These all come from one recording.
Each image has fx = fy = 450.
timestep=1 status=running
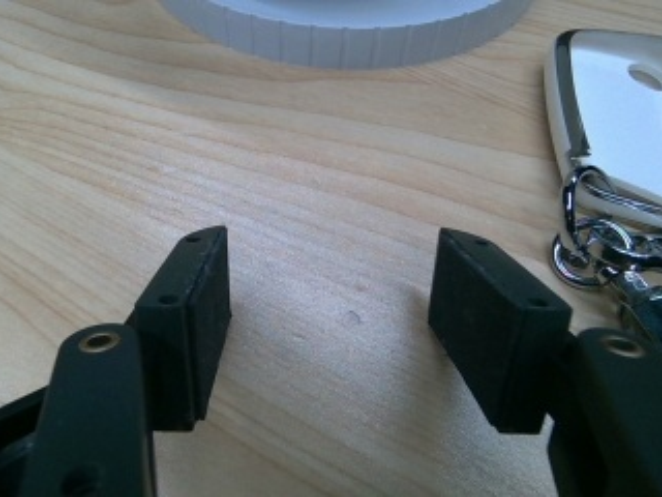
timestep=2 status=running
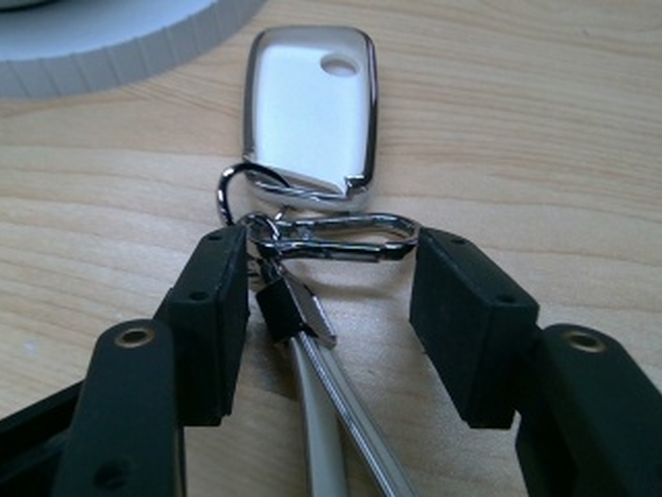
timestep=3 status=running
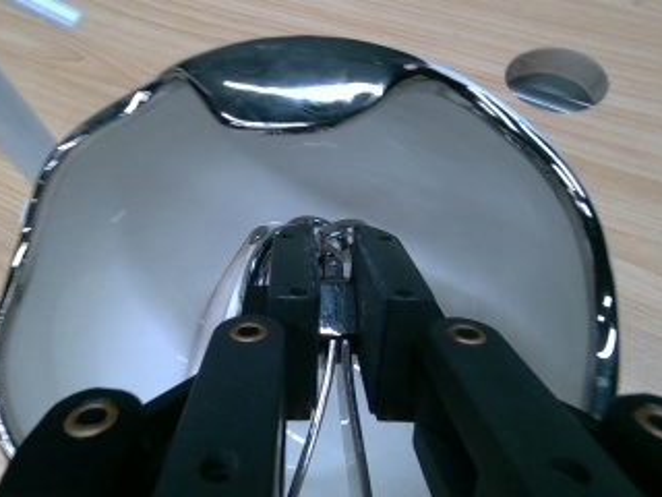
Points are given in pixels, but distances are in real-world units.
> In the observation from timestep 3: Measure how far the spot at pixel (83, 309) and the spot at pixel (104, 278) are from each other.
1.1cm
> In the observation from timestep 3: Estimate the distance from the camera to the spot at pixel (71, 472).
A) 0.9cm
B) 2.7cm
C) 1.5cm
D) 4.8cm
D
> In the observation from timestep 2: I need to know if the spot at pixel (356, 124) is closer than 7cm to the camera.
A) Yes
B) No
B
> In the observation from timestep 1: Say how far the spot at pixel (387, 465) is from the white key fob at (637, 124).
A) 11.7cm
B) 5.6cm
A
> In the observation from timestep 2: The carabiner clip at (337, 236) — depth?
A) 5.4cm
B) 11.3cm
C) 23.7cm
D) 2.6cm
B
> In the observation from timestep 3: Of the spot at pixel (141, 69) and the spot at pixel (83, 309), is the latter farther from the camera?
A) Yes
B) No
B
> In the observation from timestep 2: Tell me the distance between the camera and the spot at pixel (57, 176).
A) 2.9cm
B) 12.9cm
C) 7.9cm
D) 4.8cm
B
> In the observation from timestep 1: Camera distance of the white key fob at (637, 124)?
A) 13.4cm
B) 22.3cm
A
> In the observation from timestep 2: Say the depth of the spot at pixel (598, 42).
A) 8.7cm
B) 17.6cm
B
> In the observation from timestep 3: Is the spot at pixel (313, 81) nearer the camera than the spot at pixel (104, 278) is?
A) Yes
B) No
A
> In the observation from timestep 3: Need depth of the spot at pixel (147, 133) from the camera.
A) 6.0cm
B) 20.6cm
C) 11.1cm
C
